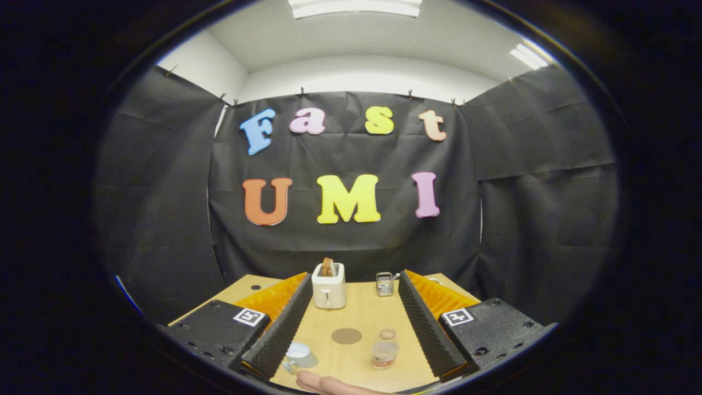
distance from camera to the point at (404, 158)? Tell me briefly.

It's 1037 mm away.

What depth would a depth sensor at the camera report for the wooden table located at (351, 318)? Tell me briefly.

Roughly 537 mm from the viewpoint.

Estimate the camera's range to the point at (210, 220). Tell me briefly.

931 mm.

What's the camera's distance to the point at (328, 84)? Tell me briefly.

Around 1158 mm.

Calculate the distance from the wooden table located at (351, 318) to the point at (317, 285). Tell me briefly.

About 196 mm.

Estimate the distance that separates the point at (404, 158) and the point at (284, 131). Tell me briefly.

Around 805 mm.

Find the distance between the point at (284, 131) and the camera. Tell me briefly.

I'd say 1039 mm.

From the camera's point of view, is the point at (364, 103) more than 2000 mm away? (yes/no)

No

